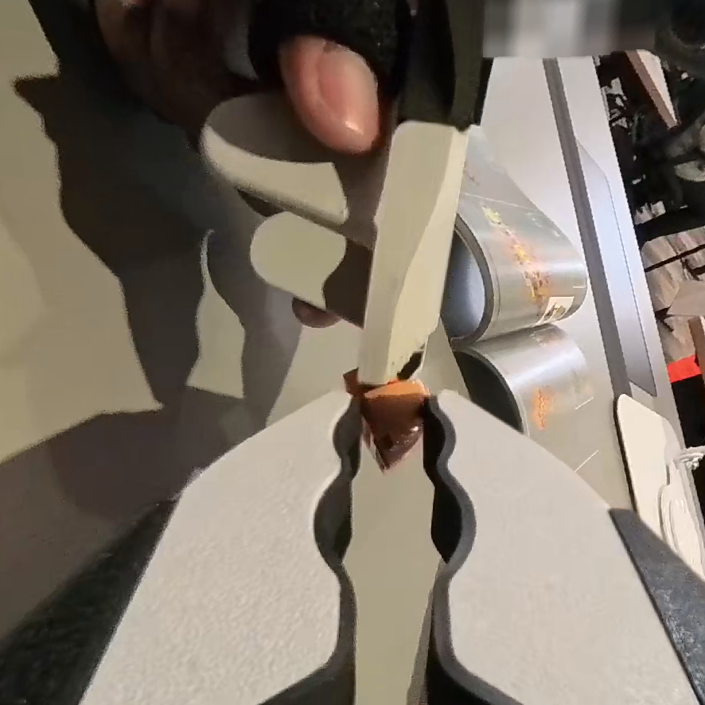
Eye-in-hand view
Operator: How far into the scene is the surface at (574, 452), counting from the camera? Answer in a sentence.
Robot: The surface at (574, 452) sits about 36.4 centimetres away.
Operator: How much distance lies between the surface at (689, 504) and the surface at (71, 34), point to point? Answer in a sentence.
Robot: I'd say 57.3 centimetres.
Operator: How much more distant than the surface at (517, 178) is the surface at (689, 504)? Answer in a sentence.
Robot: I'd say 7.4 centimetres.
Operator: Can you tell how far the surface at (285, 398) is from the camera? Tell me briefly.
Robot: Estimated at 22.3 centimetres.
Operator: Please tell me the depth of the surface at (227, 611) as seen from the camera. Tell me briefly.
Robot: Approximately 7.5 centimetres.
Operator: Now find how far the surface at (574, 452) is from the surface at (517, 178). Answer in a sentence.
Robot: That's roughly 21.7 centimetres.
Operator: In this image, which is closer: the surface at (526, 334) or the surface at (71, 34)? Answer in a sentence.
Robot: The surface at (71, 34) is closest.
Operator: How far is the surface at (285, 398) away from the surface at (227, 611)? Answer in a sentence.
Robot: It's about 14.9 centimetres.
